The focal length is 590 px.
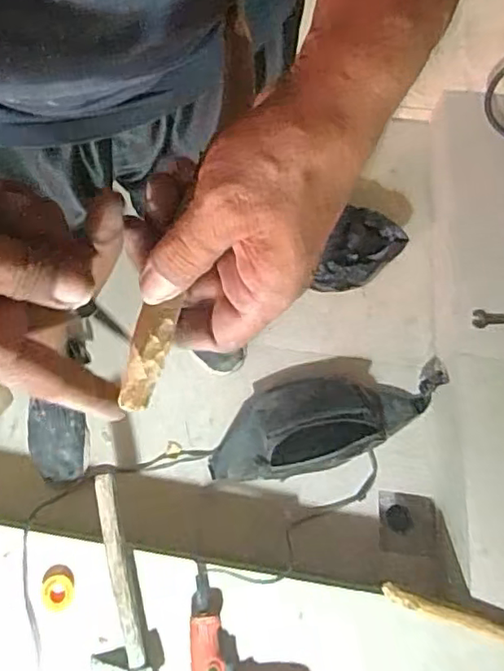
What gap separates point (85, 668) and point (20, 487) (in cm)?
30.7

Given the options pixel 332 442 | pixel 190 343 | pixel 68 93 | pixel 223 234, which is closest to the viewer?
pixel 223 234

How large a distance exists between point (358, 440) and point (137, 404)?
90.4 centimetres

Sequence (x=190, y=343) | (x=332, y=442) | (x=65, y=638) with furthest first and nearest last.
(x=332, y=442) → (x=65, y=638) → (x=190, y=343)

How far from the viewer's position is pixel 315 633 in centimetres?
101.6

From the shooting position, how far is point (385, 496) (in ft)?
3.994

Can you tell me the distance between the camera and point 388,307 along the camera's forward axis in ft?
4.182

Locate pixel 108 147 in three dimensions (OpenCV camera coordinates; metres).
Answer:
(-0.140, -0.184, 0.542)

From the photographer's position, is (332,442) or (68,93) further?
(332,442)

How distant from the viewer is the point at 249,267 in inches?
10.29

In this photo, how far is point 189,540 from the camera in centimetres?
110.1

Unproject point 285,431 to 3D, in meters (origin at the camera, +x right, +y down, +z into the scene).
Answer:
(0.052, 0.163, 1.128)

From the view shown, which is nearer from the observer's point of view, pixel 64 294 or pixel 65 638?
pixel 64 294

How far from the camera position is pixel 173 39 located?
31.9 cm

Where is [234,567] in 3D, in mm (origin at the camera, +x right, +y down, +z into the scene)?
(-37, 365, 1040)

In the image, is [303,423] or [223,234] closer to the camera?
[223,234]

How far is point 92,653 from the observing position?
0.964 meters

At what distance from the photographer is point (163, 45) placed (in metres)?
0.318

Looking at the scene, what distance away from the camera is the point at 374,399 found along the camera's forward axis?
1.207m

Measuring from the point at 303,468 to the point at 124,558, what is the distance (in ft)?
1.127

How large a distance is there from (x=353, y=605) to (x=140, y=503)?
1.252 ft

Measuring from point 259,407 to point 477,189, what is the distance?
2.047 feet

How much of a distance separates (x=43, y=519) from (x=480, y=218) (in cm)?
99.7
